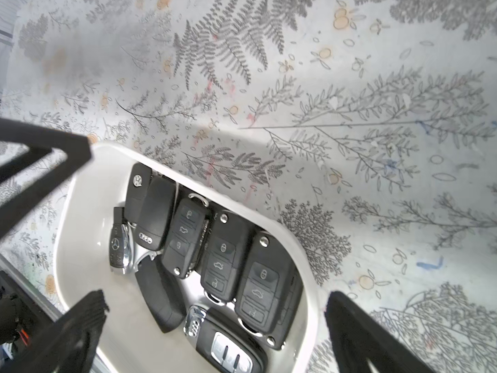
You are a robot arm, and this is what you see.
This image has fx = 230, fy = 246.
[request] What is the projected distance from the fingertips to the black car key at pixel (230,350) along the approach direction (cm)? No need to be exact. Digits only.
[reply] 5
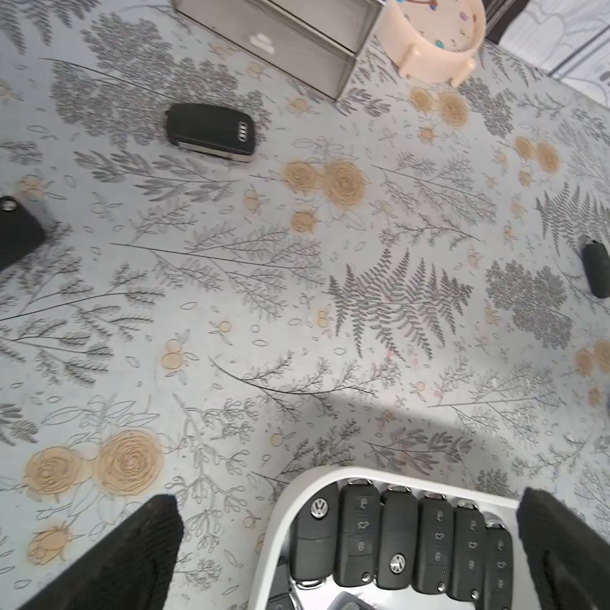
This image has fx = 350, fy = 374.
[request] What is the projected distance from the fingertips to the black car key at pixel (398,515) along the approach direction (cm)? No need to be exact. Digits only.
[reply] 12
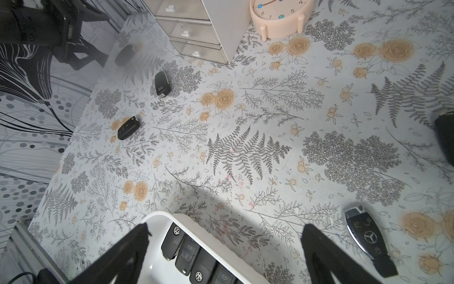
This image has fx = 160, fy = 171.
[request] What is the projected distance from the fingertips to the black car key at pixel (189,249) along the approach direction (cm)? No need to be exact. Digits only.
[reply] 10
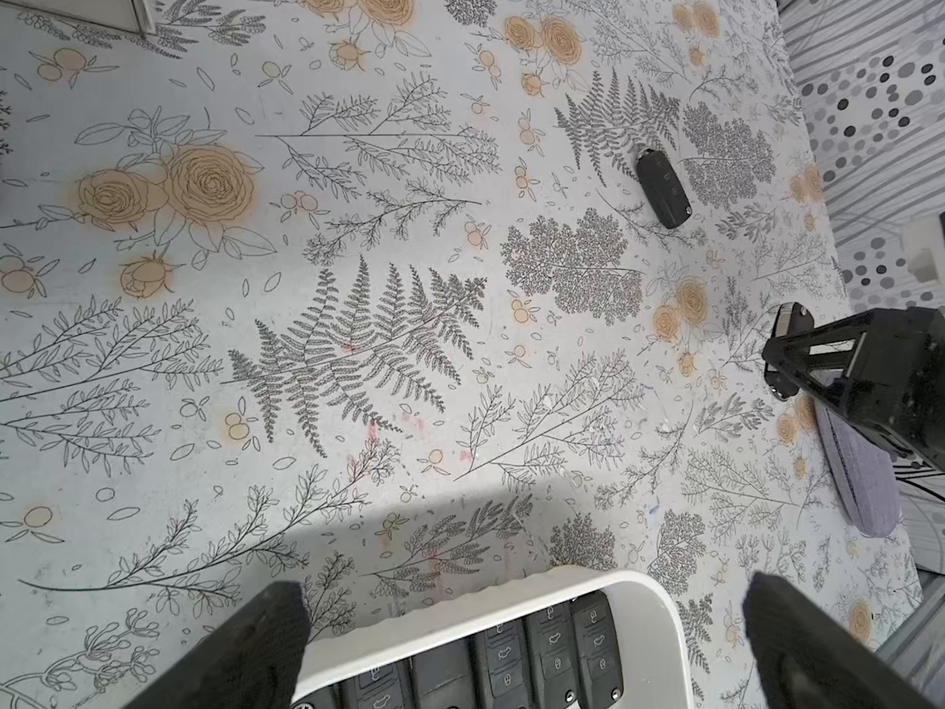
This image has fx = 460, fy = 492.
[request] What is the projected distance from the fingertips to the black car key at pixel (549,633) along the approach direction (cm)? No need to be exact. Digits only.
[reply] 11
